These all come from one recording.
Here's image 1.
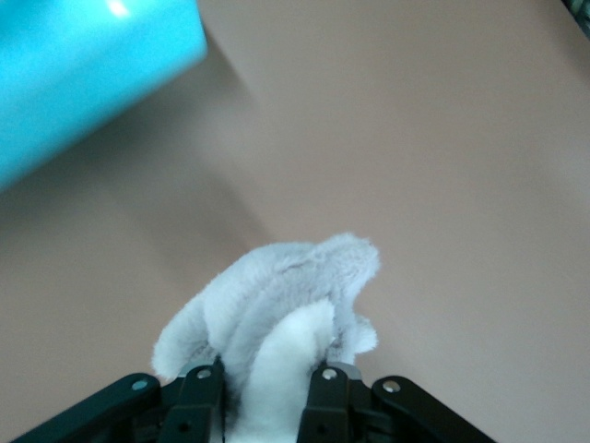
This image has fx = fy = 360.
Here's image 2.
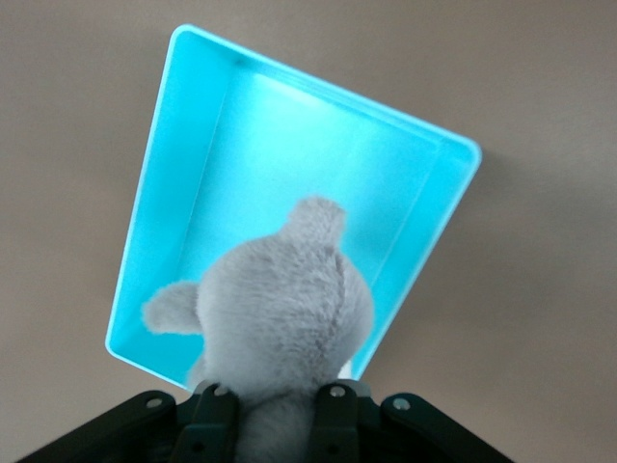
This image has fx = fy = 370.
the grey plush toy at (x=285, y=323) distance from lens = 0.122 m
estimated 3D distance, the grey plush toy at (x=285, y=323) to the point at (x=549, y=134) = 0.335 m
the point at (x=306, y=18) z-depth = 0.342 m
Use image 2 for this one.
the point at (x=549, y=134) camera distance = 0.337 m
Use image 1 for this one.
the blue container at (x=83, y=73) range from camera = 0.259 m
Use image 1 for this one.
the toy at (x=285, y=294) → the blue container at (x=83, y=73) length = 0.242 m
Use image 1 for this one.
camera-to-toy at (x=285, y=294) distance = 0.130 m
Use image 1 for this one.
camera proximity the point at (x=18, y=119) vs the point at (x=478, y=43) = the point at (x=18, y=119)
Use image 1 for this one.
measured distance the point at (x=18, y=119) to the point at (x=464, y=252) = 0.392 m
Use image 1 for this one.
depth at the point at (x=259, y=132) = 0.333 m
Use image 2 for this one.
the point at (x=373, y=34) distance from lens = 0.337 m
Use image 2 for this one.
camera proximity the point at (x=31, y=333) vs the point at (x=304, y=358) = the point at (x=304, y=358)
